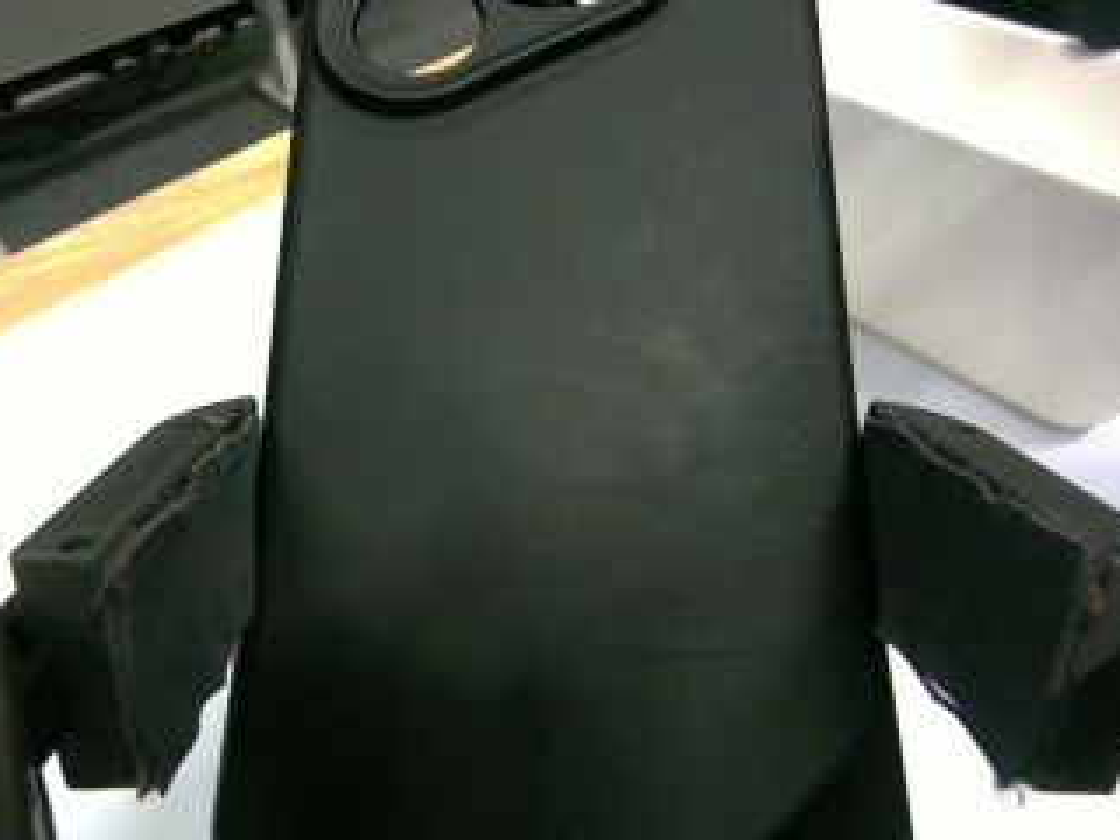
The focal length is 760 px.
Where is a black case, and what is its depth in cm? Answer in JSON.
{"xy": [565, 652], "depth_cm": 7.9}
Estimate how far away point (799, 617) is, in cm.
8.0
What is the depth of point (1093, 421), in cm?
28.1
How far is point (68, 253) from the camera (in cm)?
43.2
